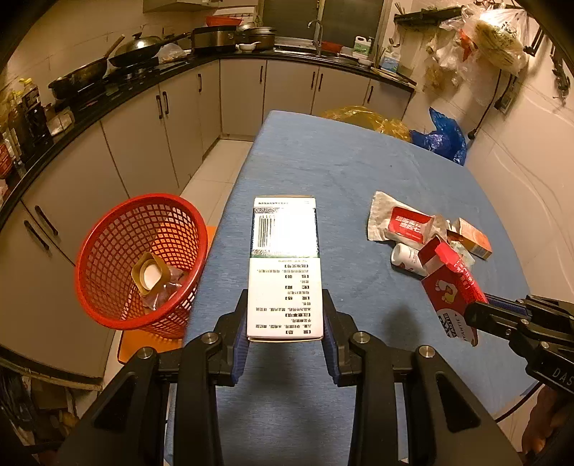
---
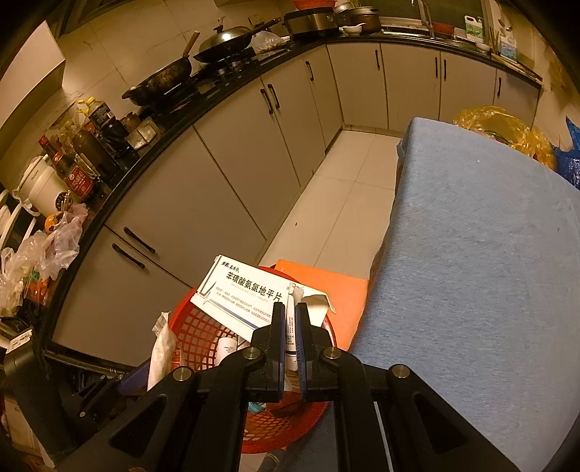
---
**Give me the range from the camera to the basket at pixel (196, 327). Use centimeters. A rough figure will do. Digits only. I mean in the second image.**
27

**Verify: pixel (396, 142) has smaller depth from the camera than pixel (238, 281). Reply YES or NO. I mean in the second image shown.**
NO

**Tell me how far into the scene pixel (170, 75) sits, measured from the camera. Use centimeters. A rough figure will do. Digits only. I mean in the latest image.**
56

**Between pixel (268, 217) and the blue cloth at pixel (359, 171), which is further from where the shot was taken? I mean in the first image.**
blue cloth at pixel (359, 171)

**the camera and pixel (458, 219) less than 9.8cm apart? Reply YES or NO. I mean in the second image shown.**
NO

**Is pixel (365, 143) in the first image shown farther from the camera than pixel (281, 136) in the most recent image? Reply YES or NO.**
NO

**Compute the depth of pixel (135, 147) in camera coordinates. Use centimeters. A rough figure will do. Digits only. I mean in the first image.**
72

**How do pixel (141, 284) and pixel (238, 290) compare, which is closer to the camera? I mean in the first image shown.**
pixel (238, 290)

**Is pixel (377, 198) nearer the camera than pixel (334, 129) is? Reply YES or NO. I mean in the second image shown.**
YES

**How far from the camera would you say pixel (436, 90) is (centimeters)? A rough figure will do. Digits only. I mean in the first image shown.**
86

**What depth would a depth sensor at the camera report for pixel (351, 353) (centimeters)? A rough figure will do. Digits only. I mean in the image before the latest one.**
7

